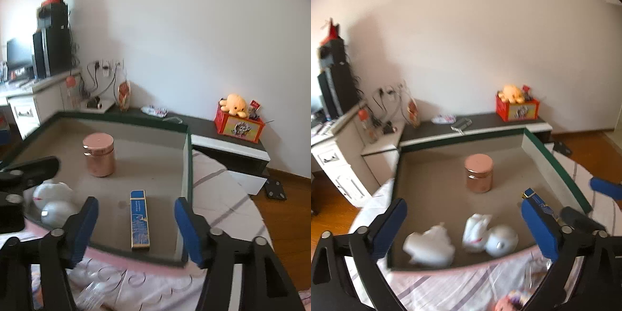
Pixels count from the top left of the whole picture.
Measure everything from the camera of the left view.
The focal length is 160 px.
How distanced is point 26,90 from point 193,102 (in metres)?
1.115

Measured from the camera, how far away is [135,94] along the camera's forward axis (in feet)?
3.840

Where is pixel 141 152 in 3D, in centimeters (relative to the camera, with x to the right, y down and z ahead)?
(-2.5, -0.6, 29.8)

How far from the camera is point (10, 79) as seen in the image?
3.541ft

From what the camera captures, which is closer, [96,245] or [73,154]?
[96,245]

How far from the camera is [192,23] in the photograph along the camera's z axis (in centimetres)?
79.6

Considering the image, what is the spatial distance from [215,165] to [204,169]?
3.2cm

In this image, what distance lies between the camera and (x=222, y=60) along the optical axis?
911 millimetres

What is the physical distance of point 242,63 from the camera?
0.890m

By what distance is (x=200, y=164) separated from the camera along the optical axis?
0.933 ft

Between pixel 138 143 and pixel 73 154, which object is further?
pixel 138 143

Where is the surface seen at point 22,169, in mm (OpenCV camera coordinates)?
(-84, 9, 79)

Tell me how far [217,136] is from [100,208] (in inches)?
37.55

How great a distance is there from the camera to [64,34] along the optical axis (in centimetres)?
78.5

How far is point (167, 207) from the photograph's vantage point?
210 mm

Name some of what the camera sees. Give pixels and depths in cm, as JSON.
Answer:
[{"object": "striped bedsheet", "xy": [218, 198], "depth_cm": 22.9}, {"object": "shallow tray", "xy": [188, 163], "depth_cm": 21.8}, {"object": "copper jar", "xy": [98, 158], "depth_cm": 22.3}, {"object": "long blue box", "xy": [140, 221], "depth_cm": 17.4}]

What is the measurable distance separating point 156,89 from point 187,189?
3.527 ft

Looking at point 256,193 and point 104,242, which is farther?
point 256,193
